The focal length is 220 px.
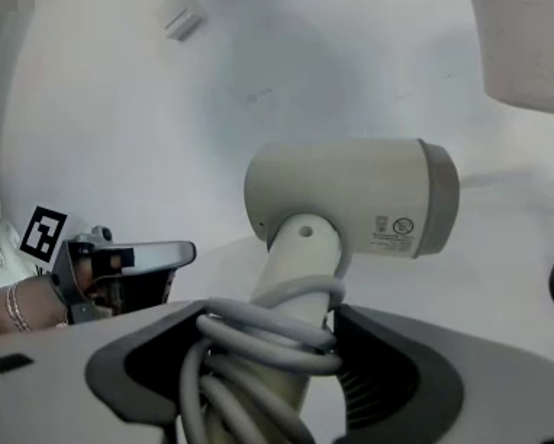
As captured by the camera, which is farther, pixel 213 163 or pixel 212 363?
pixel 213 163

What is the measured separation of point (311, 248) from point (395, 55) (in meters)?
0.436

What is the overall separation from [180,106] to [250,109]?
0.626 ft

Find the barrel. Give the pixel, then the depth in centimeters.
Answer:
[353,195], 11.2 centimeters

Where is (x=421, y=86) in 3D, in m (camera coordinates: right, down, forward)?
(0.283, -0.257, 0.329)

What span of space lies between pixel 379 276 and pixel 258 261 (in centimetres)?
26.5

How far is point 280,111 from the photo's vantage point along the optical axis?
1.406 ft

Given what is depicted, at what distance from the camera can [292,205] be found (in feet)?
0.396

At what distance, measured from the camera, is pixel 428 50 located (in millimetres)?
288

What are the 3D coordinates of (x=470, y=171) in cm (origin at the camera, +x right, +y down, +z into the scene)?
(42.9, -10.0, 38.0)

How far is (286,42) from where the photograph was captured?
1.148 feet

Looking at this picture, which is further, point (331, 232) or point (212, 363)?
point (331, 232)

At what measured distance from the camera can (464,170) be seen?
0.384 metres

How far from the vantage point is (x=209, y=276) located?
0.539 metres

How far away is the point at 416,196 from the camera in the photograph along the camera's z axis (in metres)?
0.105

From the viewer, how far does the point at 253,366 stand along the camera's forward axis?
0.284 ft

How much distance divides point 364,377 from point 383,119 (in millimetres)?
445

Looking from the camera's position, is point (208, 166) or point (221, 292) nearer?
point (221, 292)
